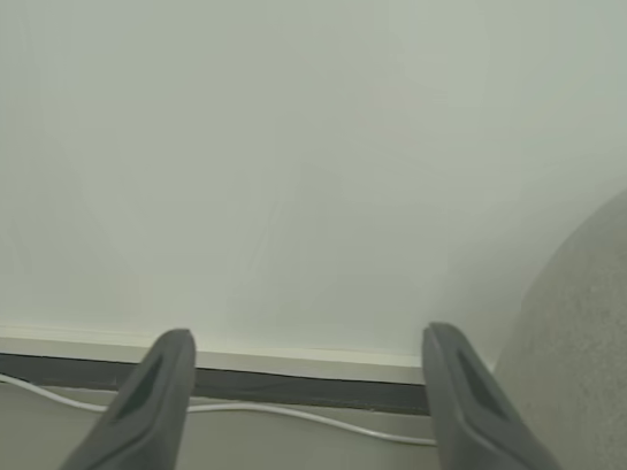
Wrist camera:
### i need the depth for the point at x=251, y=183
No need to be exact.
Approximately 18 in.

### i need the depth for the point at x=5, y=136
No need to be exact.
Approximately 18 in.

### i need the depth for the point at x=572, y=393
No need to be exact.
Approximately 9 in.

### i need the depth for the point at x=479, y=158
No need to be exact.
Approximately 17 in.

